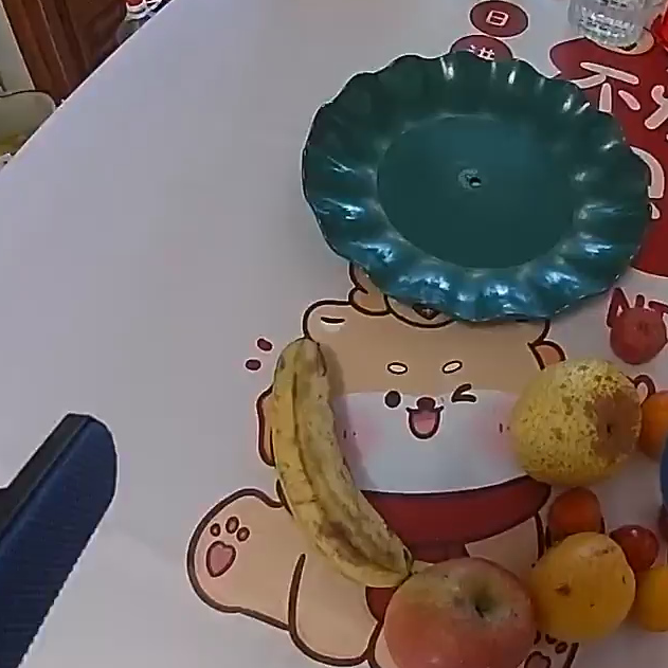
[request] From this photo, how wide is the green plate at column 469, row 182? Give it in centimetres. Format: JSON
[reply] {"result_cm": 24.0}
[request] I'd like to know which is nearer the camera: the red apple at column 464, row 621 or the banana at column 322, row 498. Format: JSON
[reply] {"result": "red apple"}
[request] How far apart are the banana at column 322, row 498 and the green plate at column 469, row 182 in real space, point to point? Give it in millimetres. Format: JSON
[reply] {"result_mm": 247}
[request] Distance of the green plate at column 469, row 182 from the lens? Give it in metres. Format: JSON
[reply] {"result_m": 0.455}
